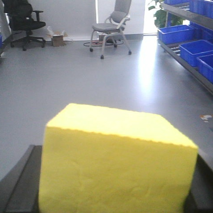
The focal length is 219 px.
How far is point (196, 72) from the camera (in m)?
2.344
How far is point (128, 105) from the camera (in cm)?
222.6
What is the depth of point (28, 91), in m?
2.503
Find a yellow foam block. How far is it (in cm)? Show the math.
Position in the image: (115, 155)
Edges: (41, 156), (194, 170)
Apparent span = sqrt((194 - 41)**2 + (170 - 156)**2) = 154 px
True span ~ 5.5 cm
Depth = focal length * true span / apparent span = 219 * 5.5 / 154 = 7.8 cm
